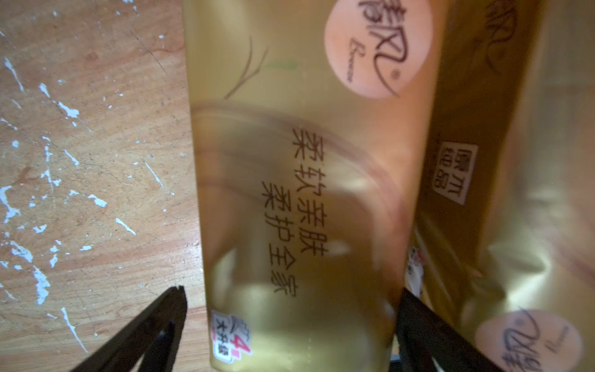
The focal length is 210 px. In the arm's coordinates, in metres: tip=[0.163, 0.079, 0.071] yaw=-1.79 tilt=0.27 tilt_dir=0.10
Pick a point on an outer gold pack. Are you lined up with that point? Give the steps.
Outer gold pack: at (515, 193)
Spot straight below the gripper: (292, 300)
Error right in the picture: about 0.077 m
Error up in the picture: about 0.051 m
Picture right, in the arm's axes = (cos(yaw), sin(yaw)) = (cos(-1.79), sin(-1.79)) = (-0.217, -0.976)
Picture up, in the arm's axes = (-sin(yaw), cos(yaw)) = (0.976, -0.217)
Move = error right * picture right + error up * picture up = 0.077 * (-0.217, -0.976) + 0.051 * (0.976, -0.217) = (0.033, -0.086) m
Goal = tip + move = (0.163, 0.079) + (0.033, -0.086) = (0.196, -0.007) m
Distance to move = sqrt(0.033^2 + (-0.086)^2) = 0.092 m
Lined up (within 0.02 m)? 0.092 >= 0.02, so no
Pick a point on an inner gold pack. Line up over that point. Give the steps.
Inner gold pack: at (306, 177)
Spot straight below the gripper: (292, 300)
Error right in the picture: about 0.006 m
Error up in the picture: about 0.056 m
Picture right, in the arm's axes = (cos(yaw), sin(yaw)) = (cos(-1.79), sin(-1.79)) = (-0.217, -0.976)
Picture up, in the arm's axes = (-sin(yaw), cos(yaw)) = (0.976, -0.217)
Move = error right * picture right + error up * picture up = 0.006 * (-0.217, -0.976) + 0.056 * (0.976, -0.217) = (0.053, -0.018) m
Goal = tip + move = (0.163, 0.079) + (0.053, -0.018) = (0.216, 0.061) m
Distance to move = sqrt(0.053^2 + (-0.018)^2) = 0.056 m
Lined up before the move (within 0.02 m)? 0.056 >= 0.02, so no
